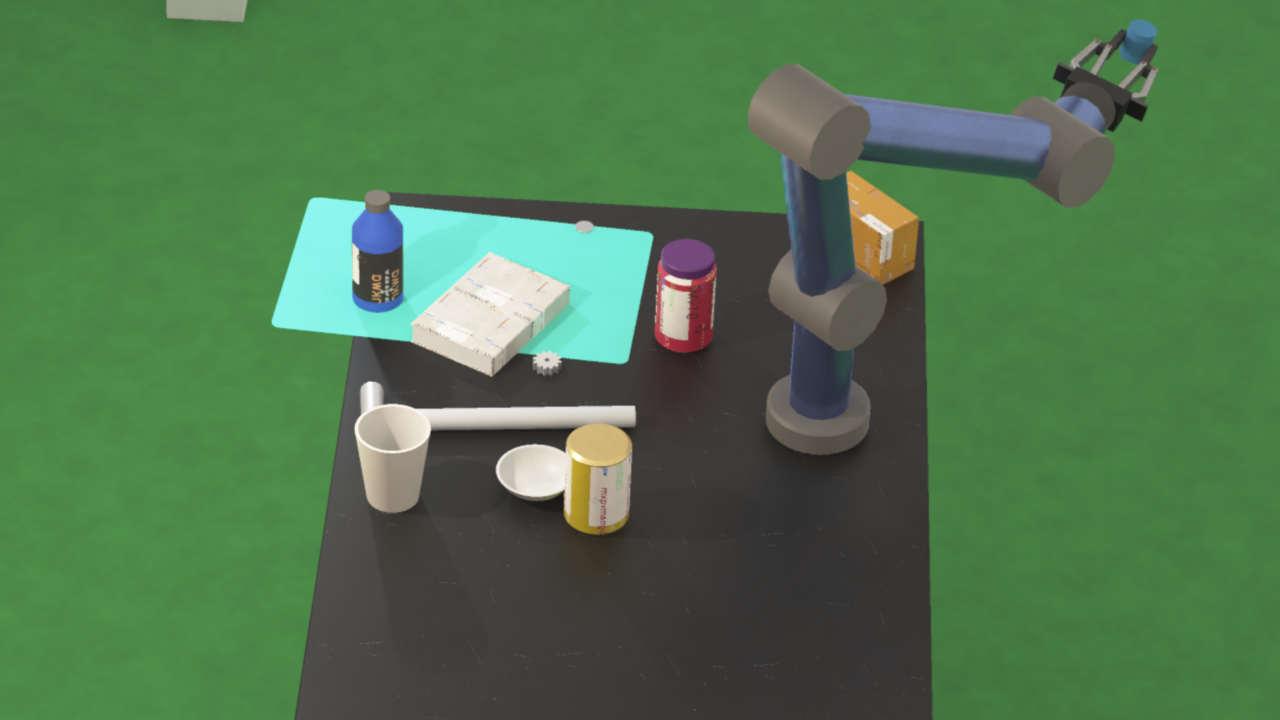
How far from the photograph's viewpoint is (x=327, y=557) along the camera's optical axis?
4714 millimetres

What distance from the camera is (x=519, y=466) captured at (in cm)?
483.5

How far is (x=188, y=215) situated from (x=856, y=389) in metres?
1.811

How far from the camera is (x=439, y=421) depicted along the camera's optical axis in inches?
191.98

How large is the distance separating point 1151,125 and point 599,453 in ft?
7.387

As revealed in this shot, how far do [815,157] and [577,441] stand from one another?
1.427ft

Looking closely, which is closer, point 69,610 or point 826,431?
point 826,431

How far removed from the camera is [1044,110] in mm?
4769

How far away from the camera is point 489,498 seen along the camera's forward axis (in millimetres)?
4803

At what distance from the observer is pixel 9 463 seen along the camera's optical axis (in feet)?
19.607

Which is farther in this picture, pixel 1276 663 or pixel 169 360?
pixel 169 360

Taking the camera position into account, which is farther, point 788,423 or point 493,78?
point 493,78

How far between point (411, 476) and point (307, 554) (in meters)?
1.131

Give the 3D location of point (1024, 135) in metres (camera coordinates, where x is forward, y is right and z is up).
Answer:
(4.720, 0.434, 0.253)

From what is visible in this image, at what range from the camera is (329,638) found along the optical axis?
4.610m

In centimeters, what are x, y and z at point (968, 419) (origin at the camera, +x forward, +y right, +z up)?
(613.0, 48.1, -8.7)

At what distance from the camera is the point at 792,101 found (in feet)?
15.009

